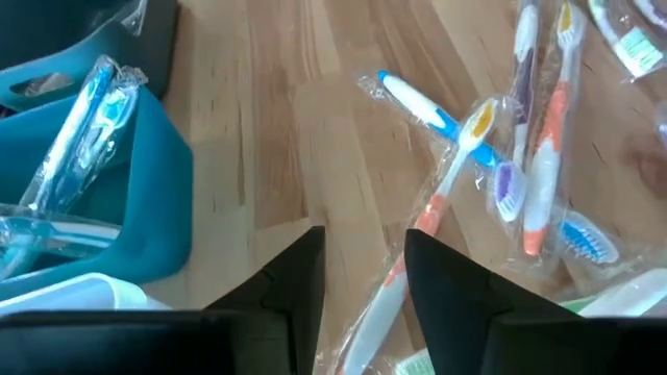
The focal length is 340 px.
Suppose the image is cut down the middle and the two halves trade places. Would the toothbrush @ x=545, y=167 then sit in the right-hand half?
Answer:
no
If you guide a person facing the camera toward the teal bin @ x=138, y=197 by clock directions, with 12 straight ahead, is it closer to 9 o'clock or 3 o'clock?
Answer:
3 o'clock
